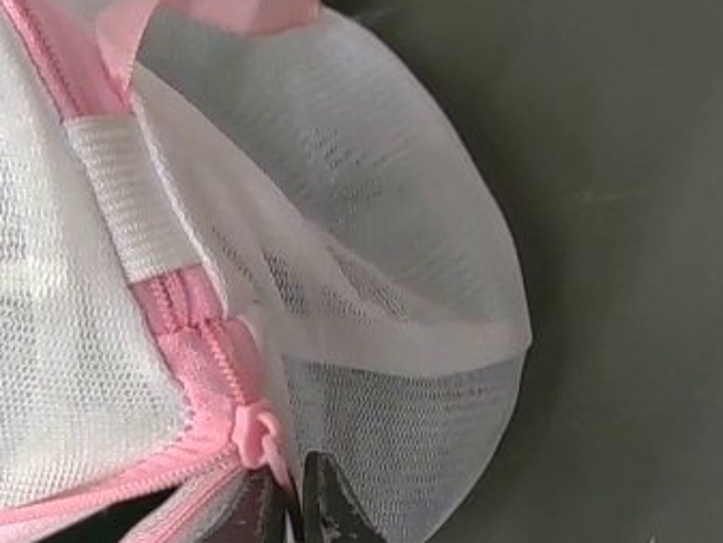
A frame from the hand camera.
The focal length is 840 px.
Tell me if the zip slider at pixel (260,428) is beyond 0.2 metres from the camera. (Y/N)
N

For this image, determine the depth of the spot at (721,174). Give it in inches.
8.4 inches

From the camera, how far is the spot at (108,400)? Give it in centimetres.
12.4 centimetres

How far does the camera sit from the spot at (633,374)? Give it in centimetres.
21.5 centimetres

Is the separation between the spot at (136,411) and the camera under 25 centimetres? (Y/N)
Y

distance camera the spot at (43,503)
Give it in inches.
5.1 inches

